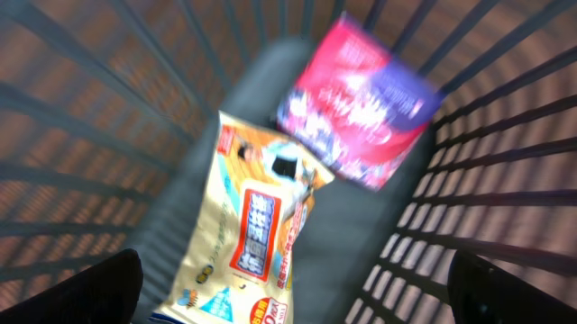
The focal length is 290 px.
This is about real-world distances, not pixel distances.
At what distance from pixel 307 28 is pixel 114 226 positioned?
28.3cm

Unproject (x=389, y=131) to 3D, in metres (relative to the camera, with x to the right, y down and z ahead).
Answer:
(0.094, -0.029, 0.276)

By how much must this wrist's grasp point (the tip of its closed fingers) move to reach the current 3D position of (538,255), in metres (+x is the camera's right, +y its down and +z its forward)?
(0.126, 0.013, 0.050)

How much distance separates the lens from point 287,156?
11.66 inches

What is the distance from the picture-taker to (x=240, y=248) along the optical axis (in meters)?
0.296

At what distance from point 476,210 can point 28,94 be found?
0.919 feet

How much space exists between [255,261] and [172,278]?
9.3 centimetres

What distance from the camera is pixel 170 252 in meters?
0.310

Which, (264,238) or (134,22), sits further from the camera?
(264,238)

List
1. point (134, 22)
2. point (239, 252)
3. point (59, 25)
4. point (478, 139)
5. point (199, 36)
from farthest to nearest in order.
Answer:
point (239, 252)
point (478, 139)
point (199, 36)
point (134, 22)
point (59, 25)

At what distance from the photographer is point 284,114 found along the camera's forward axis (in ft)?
0.922

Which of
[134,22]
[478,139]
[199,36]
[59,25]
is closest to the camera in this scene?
[59,25]

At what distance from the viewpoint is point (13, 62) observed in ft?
0.435

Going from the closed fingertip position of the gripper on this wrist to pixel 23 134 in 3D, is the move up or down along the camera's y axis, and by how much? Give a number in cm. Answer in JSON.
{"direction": "up", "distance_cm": 4.9}

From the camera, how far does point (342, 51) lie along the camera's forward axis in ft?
0.905

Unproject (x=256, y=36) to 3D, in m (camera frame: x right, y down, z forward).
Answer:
(-0.035, -0.132, 0.305)

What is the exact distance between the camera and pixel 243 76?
330mm

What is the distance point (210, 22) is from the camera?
0.232 metres

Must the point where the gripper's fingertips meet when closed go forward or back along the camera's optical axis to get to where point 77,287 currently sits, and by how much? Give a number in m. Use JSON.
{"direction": "back", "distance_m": 0.030}

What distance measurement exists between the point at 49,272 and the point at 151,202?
0.098 m

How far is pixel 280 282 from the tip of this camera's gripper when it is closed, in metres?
0.208

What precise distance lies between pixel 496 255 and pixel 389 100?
0.157 metres

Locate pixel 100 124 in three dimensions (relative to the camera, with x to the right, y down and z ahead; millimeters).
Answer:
(-127, -26, 194)

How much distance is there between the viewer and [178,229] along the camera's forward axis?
1.031ft

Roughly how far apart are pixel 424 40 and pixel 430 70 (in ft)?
0.114

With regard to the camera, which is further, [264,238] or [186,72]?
[264,238]

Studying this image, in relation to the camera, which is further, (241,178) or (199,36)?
(241,178)
